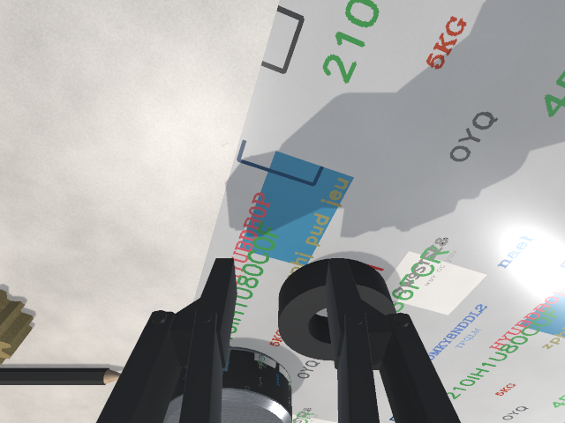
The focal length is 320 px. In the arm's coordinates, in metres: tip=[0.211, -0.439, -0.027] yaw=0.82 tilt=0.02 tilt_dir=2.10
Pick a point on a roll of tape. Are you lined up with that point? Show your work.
Roll of tape: pixel (310, 300)
Spot straight below the gripper: (281, 232)
Error right in the image ≈ 0.015 m
Error up in the image ≈ -0.028 m
Image right, in the arm's axes = (cos(yaw), sin(yaw)) = (cos(0.82), sin(0.82)) = (0.682, 0.731)
Image up, in the arm's axes = (-sin(yaw), cos(yaw)) = (-0.731, 0.682)
Move = error right × image right + error up × image up = 0.015 × (0.682, 0.731) + (-0.028) × (-0.731, 0.682) = (0.031, -0.008) m
New position = tip + move = (0.211, -0.439) + (0.031, -0.008) = (0.242, -0.447) m
Distance to move = √(0.031² + (-0.008)²) = 0.032 m
Lined up (within 0.02 m)? 0.032 ≥ 0.02, so no
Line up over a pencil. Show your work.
Pencil: pixel (57, 375)
Spot straight below the gripper: (281, 232)
Error right in the image ≈ -0.153 m
Error up in the image ≈ -0.118 m
Image right, in the arm's axes = (cos(yaw), sin(yaw)) = (cos(0.82), sin(0.82)) = (0.682, 0.731)
Image up, in the arm's axes = (-sin(yaw), cos(yaw)) = (-0.731, 0.682)
Move = error right × image right + error up × image up = -0.153 × (0.682, 0.731) + (-0.118) × (-0.731, 0.682) = (-0.018, -0.192) m
New position = tip + move = (0.211, -0.439) + (-0.018, -0.192) = (0.193, -0.631) m
Distance to move = √((-0.018)² + (-0.192)²) = 0.193 m
Lined up before the move (within 0.02 m)? 0.193 ≥ 0.02, so no
